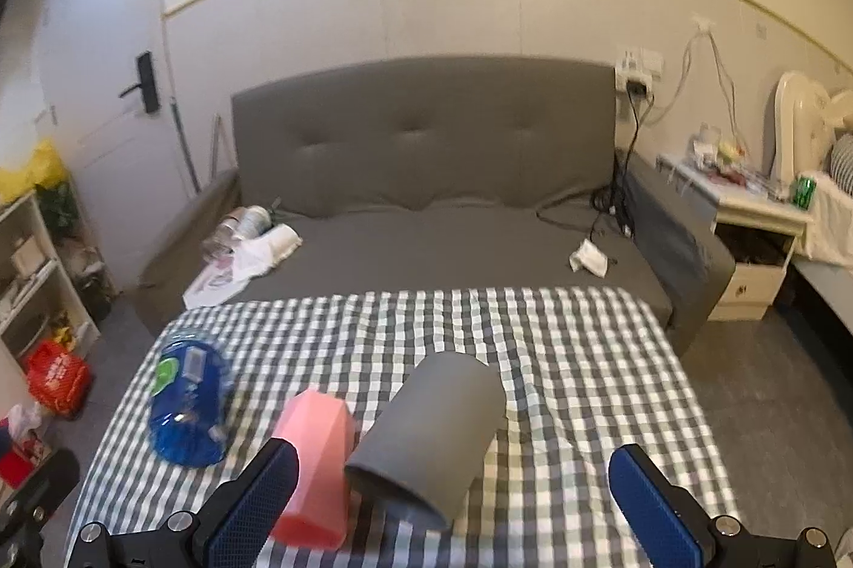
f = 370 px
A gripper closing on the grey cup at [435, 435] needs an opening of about 69 mm.
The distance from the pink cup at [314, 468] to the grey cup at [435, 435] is 76 mm.
